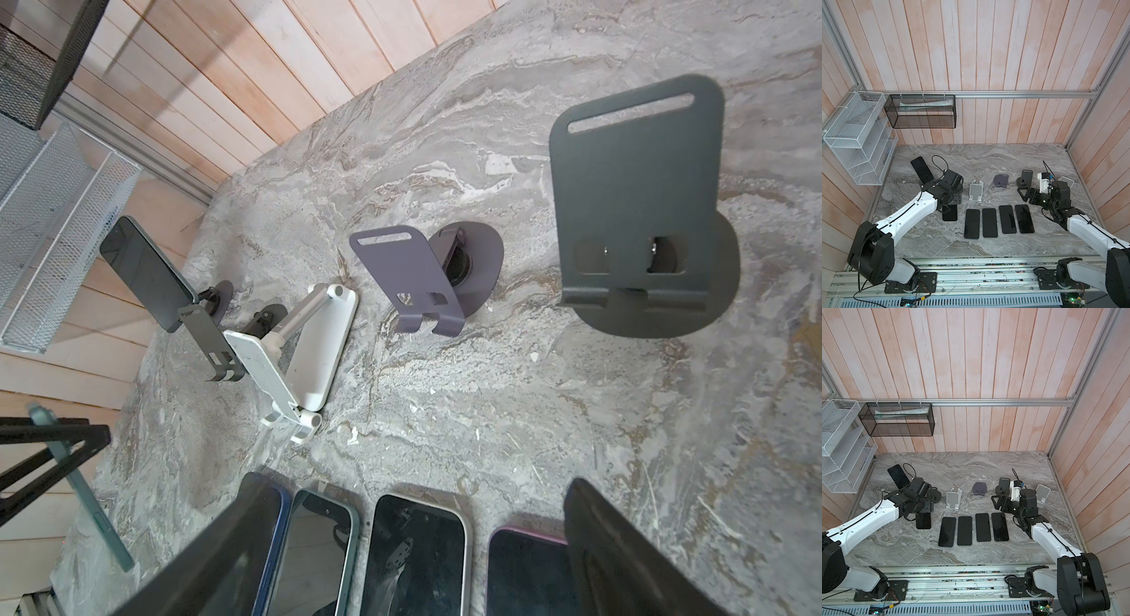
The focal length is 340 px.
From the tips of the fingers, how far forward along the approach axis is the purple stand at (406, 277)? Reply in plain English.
Something like 152 millimeters.
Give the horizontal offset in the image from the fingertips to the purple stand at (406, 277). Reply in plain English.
Best guess: 5 millimeters to the left.
